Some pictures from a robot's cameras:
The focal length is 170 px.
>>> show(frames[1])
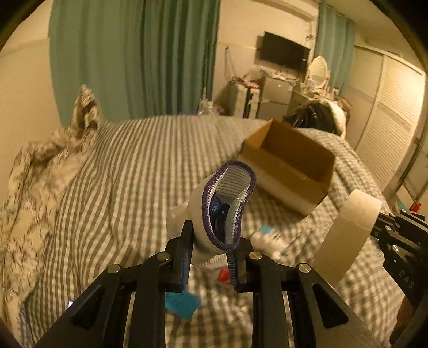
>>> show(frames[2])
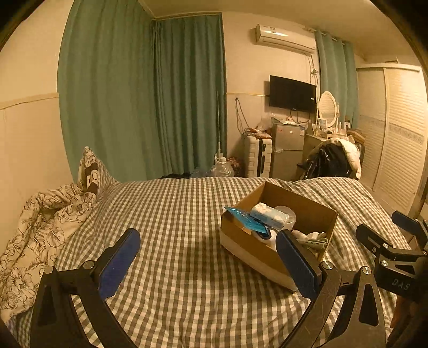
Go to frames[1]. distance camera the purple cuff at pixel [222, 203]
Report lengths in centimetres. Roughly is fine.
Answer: It's about 10 cm away.
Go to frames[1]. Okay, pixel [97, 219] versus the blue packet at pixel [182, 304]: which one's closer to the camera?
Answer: Looks like the blue packet at pixel [182, 304].
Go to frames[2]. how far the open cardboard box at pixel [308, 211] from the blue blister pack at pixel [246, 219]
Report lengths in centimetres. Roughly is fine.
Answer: Straight line: 19 cm.
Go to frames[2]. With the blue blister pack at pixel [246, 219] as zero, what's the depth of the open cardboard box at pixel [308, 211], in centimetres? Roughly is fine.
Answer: Looks like 6 cm.
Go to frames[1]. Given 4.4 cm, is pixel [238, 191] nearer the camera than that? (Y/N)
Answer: N
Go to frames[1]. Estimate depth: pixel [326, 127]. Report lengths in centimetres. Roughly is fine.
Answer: About 107 cm from the camera.
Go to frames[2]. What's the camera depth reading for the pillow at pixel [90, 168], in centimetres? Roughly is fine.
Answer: 49 cm.
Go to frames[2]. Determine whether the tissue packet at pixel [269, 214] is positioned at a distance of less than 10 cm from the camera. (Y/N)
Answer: N
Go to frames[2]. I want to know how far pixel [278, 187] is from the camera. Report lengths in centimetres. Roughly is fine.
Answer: The camera is 40 cm from pixel [278, 187].
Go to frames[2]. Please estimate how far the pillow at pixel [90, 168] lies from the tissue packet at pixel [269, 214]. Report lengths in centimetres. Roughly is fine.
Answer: They're about 59 cm apart.
